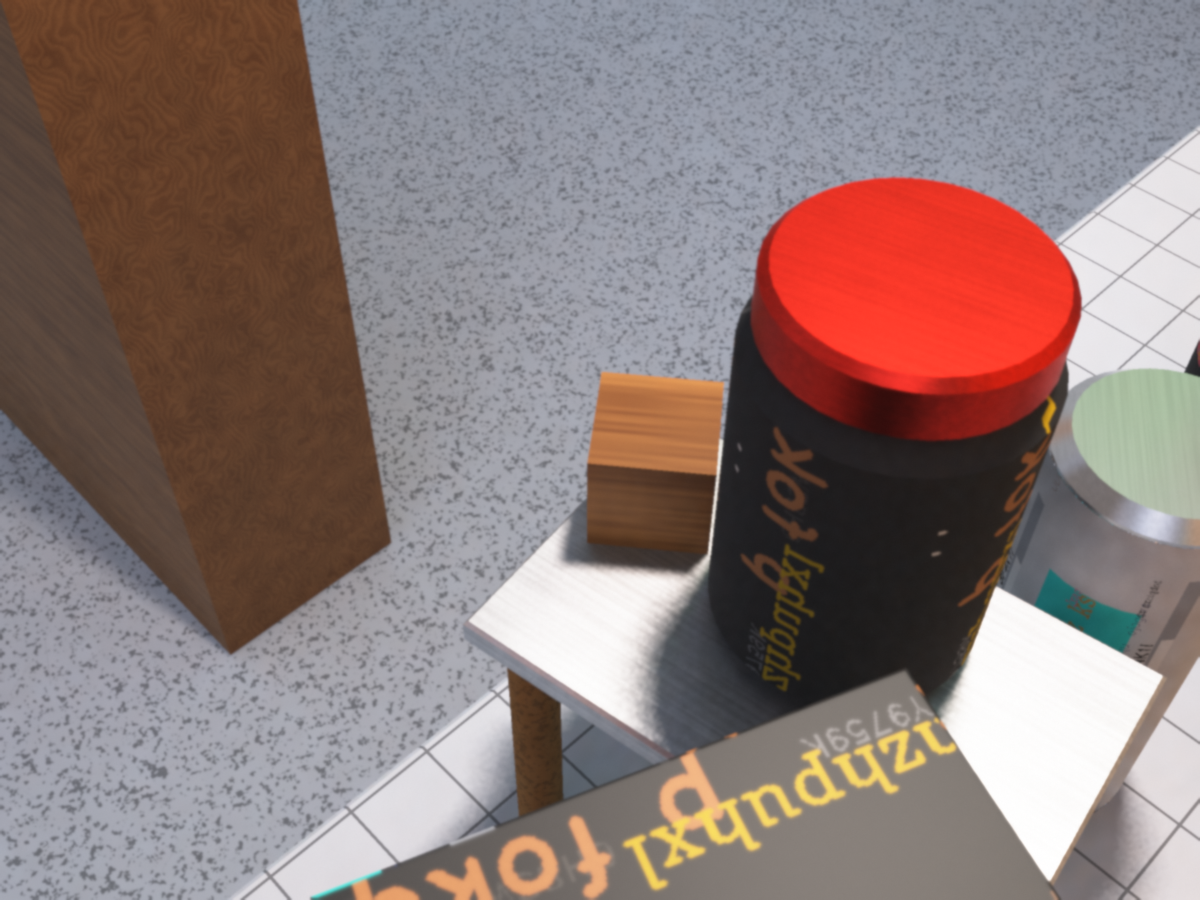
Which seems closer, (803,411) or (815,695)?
(803,411)

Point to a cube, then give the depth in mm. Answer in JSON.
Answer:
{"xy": [653, 462], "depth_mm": 303}

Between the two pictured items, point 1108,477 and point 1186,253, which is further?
point 1186,253

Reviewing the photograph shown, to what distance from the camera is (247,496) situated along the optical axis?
1202 millimetres

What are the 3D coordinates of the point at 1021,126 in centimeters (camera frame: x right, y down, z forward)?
(58.3, -44.7, 189.9)

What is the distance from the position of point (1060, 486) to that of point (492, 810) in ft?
0.601

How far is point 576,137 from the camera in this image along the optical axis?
6.150 ft

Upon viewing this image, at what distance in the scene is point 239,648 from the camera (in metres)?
1.317

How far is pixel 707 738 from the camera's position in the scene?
0.290 metres

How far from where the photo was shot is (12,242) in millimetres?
1082

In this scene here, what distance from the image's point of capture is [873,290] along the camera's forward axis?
0.234 meters

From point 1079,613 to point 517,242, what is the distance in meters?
1.457

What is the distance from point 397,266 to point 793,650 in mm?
1469

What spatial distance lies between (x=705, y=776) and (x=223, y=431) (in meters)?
1.002

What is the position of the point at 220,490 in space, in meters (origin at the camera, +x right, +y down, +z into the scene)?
(-0.324, 0.035, 1.172)

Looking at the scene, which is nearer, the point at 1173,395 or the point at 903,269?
the point at 903,269

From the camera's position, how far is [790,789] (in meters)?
0.187

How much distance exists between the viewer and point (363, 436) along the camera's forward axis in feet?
4.176
